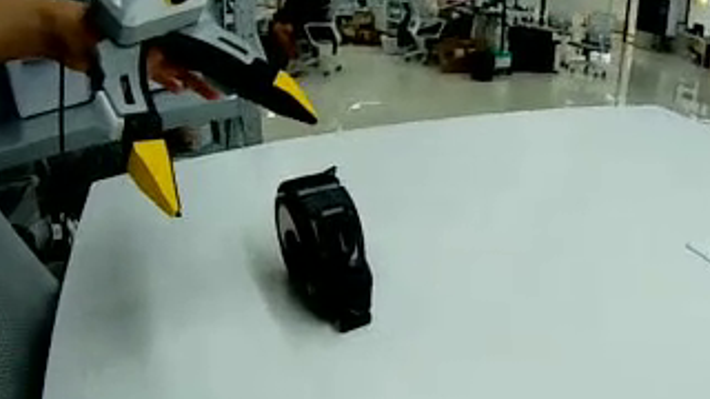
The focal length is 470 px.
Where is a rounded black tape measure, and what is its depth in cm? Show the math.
Pixel: (318, 218)
Endpoints: (305, 177), (344, 332)
Size in pixels = √((344 - 305)² + (332 - 177)²) = 160 px
Physical size ≈ 10.9 cm
Distance = focal length × physical size / size in pixels = 470 × 10.9 / 160 = 32.0 cm
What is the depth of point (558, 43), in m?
4.977
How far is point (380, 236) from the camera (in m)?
0.424
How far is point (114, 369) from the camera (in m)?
0.269
